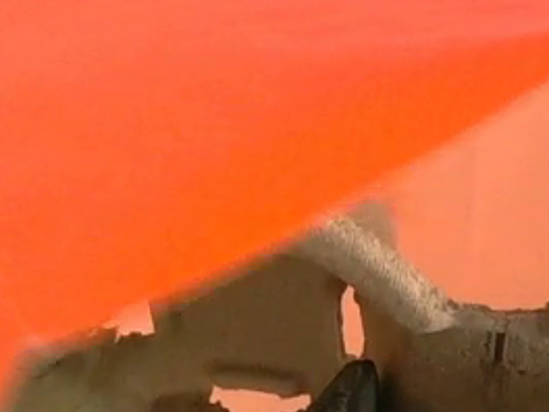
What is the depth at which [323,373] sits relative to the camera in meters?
0.15

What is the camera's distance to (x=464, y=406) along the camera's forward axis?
127 millimetres

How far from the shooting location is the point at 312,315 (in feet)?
0.47

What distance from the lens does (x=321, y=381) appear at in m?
0.15

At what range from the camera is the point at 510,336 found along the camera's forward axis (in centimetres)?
12.0

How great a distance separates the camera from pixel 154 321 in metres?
0.15

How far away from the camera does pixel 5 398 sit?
0.15 m
